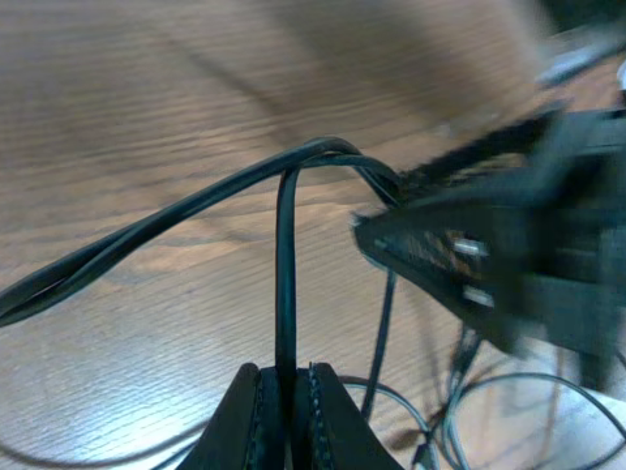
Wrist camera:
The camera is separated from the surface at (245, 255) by 12.0 in.
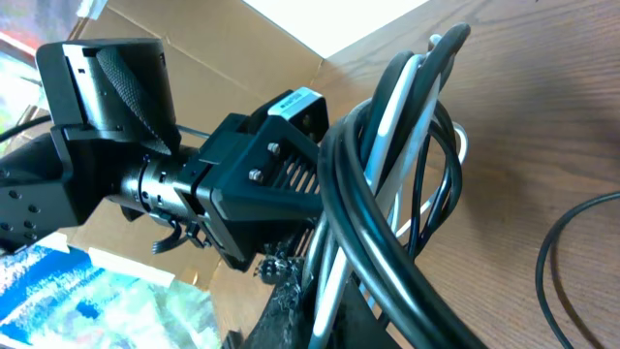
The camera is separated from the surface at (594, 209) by 8.7 in.
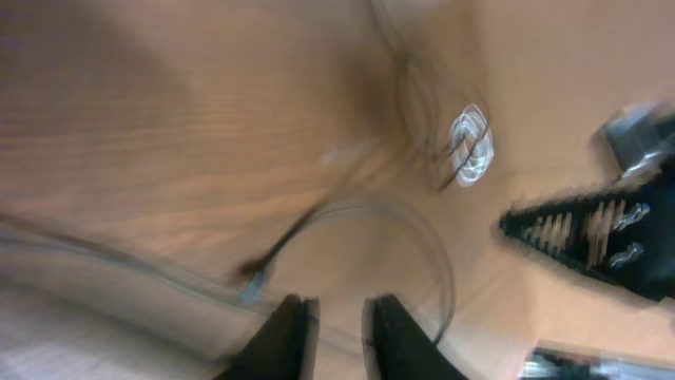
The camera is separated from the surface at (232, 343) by 10.2 in.
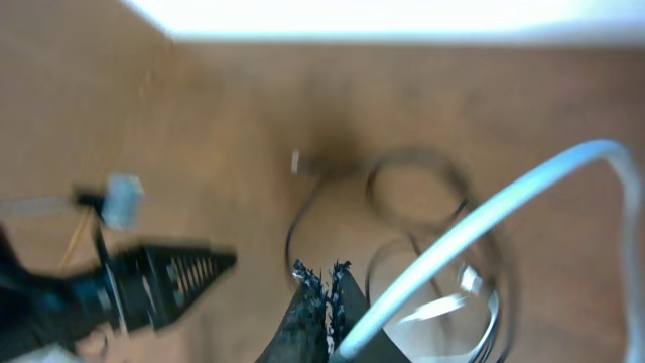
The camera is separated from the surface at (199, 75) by 31.9 in.
